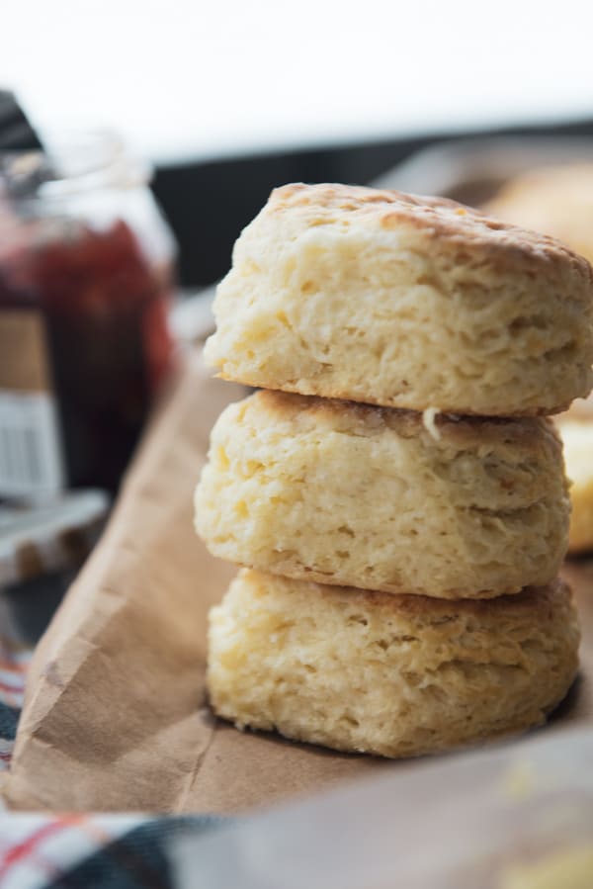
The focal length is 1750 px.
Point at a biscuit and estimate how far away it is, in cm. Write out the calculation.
Pixel: (384, 497)
Edge pixels: (201, 477), (568, 515)
Size in the image = √((568 - 201)² + (515 - 477)²) = 369 px
True size ≈ 6.4 cm
Distance from the camera = focal length · true size / size in the image = 1750 · 6.4 / 369 = 30.4 cm
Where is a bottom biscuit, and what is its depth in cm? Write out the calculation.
Pixel: (388, 665)
Edge pixels: (211, 662), (575, 667)
Size in the image = √((575 - 211)² + (667 - 662)²) = 364 px
True size ≈ 6.6 cm
Distance from the camera = focal length · true size / size in the image = 1750 · 6.6 / 364 = 31.7 cm
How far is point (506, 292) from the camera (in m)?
0.288
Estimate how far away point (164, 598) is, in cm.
37.2
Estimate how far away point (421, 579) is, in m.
0.301
